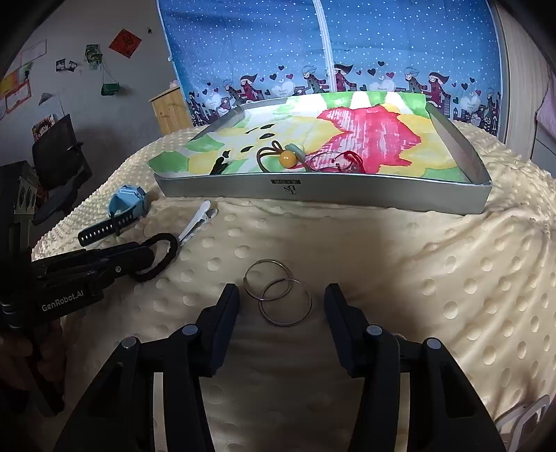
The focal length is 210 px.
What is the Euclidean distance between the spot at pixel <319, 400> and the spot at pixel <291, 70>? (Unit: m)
My estimate is 0.89m.

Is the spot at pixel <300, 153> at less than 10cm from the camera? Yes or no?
No.

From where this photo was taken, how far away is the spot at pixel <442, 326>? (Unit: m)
Estimated at 0.08m.

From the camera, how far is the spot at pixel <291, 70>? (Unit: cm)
It's about 64cm away.

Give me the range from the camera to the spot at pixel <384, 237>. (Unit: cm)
I'd estimate 13cm.

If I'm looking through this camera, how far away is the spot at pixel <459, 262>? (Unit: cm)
About 10cm.

